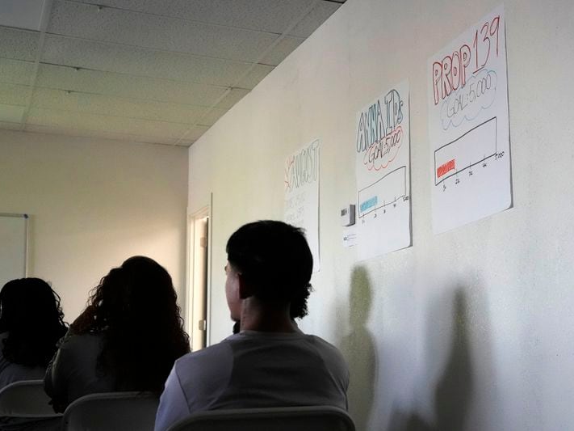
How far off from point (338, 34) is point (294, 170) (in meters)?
0.74

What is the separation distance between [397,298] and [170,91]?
2.30 metres

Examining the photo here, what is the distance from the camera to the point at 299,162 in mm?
3532

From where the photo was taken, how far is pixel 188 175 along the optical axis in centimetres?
566

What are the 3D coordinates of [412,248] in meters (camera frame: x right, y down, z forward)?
(0.44, 0.12, 2.48)

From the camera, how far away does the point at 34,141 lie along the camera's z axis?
17.2ft

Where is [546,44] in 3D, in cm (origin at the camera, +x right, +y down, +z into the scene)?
(69, -45, 187)

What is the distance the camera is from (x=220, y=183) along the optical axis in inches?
189

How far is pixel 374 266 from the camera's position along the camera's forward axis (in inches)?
108

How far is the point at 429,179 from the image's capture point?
7.87 ft

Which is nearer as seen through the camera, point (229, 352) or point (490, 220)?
point (229, 352)

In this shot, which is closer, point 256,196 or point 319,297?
point 319,297

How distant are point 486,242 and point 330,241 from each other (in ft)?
3.75

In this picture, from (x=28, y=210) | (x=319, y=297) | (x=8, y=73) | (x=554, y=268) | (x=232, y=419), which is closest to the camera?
(x=232, y=419)

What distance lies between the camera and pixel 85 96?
14.5 feet

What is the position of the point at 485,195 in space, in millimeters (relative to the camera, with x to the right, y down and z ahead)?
(583, -59, 2073)

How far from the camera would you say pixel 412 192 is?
8.20 ft

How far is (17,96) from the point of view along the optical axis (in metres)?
4.40

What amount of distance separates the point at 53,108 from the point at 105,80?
2.46 ft

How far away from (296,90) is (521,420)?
218 centimetres

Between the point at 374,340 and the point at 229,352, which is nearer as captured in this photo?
the point at 229,352

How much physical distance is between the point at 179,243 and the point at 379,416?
323cm

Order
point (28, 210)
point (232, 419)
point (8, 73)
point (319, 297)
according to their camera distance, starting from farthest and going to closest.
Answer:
1. point (28, 210)
2. point (8, 73)
3. point (319, 297)
4. point (232, 419)
